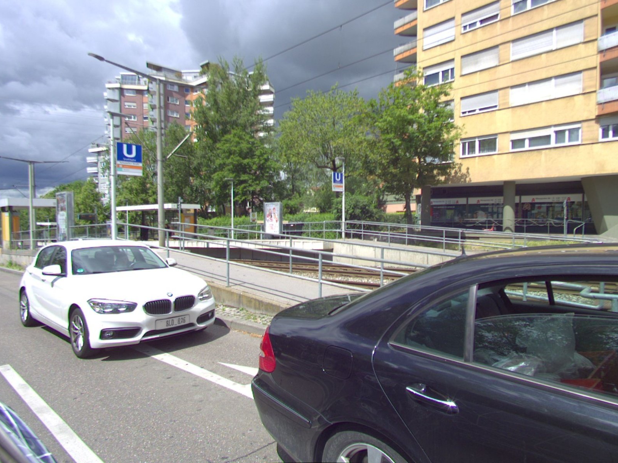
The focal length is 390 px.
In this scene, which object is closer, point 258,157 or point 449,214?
point 449,214

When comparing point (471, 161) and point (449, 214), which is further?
point (449, 214)

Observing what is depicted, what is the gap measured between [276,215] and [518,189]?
1762 cm

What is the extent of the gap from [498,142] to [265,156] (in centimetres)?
3215

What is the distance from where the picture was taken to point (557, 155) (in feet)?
72.6

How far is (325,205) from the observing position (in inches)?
2104

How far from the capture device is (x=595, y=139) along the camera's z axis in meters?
20.8

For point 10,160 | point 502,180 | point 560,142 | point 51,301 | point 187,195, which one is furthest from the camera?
point 187,195

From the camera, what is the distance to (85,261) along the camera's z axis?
284 inches

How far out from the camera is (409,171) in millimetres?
26858

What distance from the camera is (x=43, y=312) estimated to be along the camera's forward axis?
5.77m

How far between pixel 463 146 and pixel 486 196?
4247 mm

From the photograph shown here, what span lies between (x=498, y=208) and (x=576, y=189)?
5045mm

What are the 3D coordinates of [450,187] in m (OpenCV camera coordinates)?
(10.95, -3.30, 29.45)

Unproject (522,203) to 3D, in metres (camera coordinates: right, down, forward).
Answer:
(15.16, -1.96, 27.08)

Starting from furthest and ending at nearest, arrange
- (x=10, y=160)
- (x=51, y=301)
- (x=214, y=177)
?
(x=214, y=177) → (x=10, y=160) → (x=51, y=301)

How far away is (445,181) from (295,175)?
140ft

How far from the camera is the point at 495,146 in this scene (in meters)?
29.8

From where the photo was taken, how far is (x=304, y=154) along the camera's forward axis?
1504 inches

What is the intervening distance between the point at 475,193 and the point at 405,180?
842 centimetres

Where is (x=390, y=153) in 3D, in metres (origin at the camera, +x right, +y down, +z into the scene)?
(5.14, -4.79, 24.16)

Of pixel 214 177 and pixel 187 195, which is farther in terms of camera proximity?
pixel 187 195

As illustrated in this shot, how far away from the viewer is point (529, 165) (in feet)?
76.2
